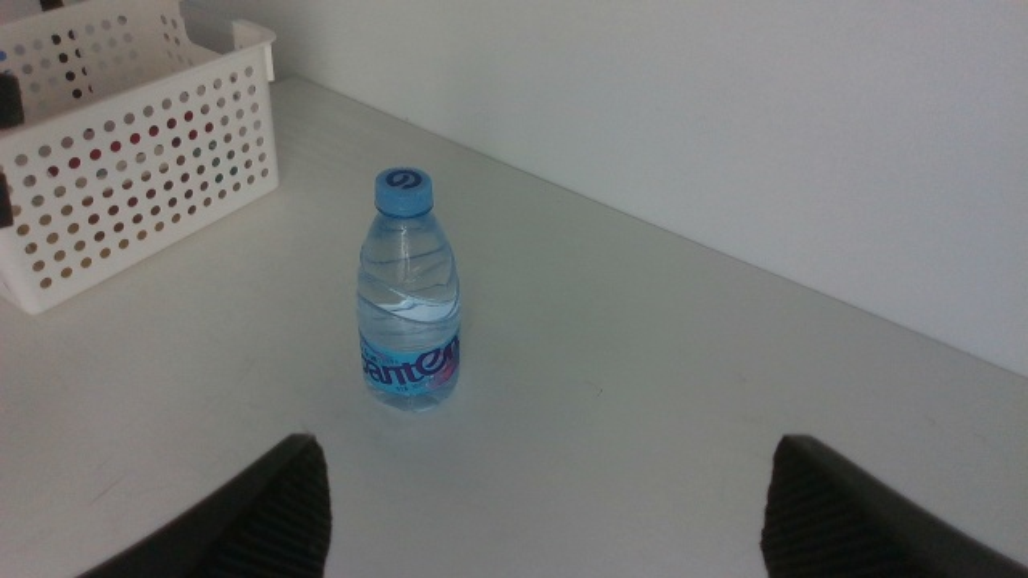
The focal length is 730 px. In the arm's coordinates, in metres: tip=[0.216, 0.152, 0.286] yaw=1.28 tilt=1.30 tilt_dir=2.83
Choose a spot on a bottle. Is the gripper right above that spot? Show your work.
Bottle: pixel (410, 297)
Spot straight below the gripper: below the picture
Error right in the picture ≈ -0.056 m
Error up in the picture ≈ 0.255 m
Picture right, in the arm's axes = (cos(yaw), sin(yaw)) = (cos(1.28), sin(1.28)) = (0.287, 0.958)
Picture up, in the arm's axes = (-sin(yaw), cos(yaw)) = (-0.958, 0.287)
Move = error right × picture right + error up × picture up = -0.056 × (0.287, 0.958) + 0.255 × (-0.958, 0.287) = (-0.260, 0.020) m
Goal = tip + move = (0.216, 0.152) + (-0.260, 0.020) = (-0.044, 0.172) m
Distance to move = √((-0.260)² + 0.020²) = 0.261 m
Lined up (within 0.02 m)? 0.261 ≥ 0.02, so no
